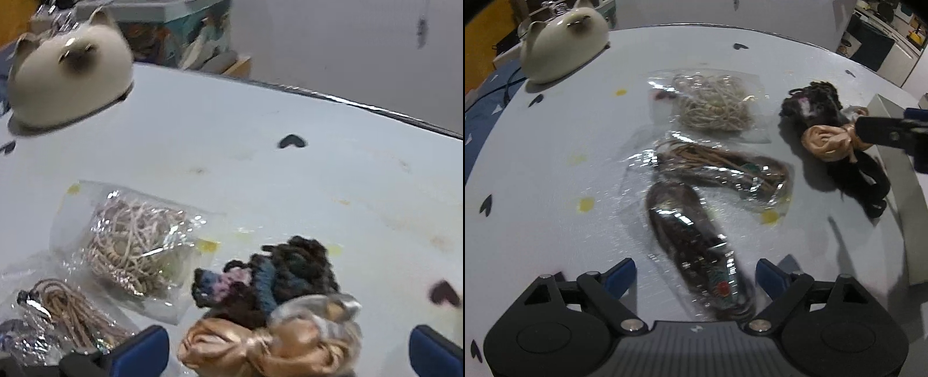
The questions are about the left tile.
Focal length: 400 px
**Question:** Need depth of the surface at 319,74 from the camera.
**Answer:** 113.3 cm

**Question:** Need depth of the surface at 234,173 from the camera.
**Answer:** 39.1 cm

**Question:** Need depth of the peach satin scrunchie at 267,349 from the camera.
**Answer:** 19.1 cm

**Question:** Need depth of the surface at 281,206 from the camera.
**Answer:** 35.3 cm

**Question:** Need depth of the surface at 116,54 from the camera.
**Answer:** 49.1 cm

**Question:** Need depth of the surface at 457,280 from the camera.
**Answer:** 27.7 cm

